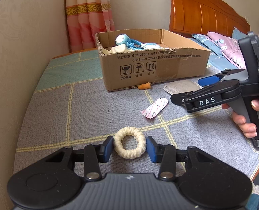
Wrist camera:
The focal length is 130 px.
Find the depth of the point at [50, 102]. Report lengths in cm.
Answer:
around 22.1 centimetres
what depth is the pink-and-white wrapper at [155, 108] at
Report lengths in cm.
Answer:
around 20.6 centimetres
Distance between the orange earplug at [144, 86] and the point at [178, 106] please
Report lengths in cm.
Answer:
around 7.4 centimetres
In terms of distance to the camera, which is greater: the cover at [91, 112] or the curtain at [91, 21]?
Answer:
the curtain
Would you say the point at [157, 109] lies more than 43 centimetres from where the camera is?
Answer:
nope
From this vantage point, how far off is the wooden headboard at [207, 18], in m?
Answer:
around 0.941 metres
